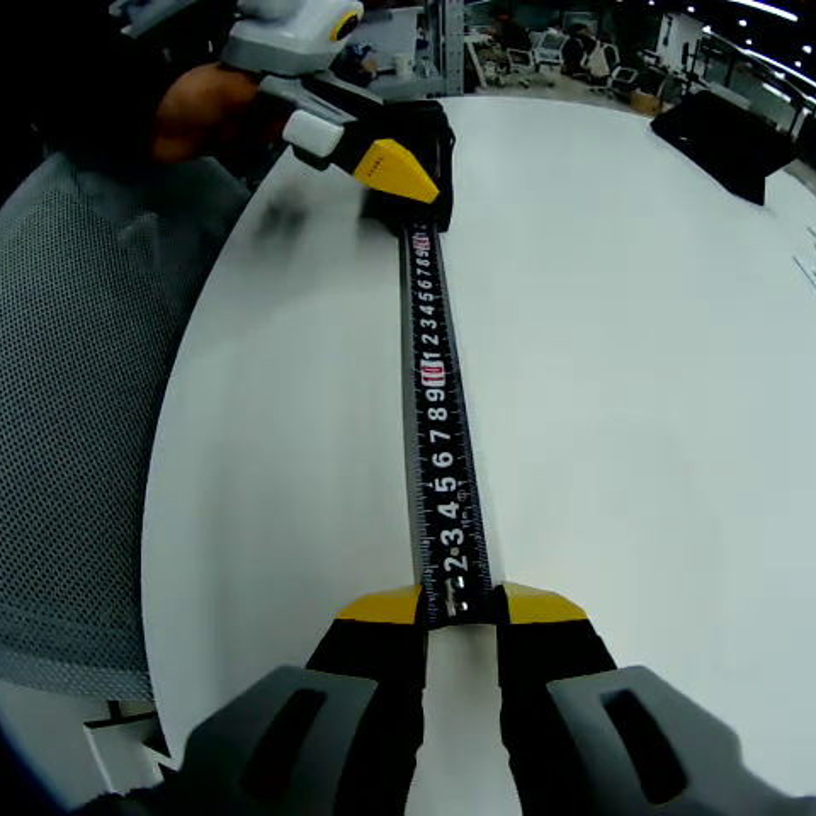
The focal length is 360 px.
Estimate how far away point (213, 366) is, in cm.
17.8
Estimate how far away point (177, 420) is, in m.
0.162
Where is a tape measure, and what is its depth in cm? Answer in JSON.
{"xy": [446, 510], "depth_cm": 12.5}
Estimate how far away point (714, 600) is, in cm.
11.4
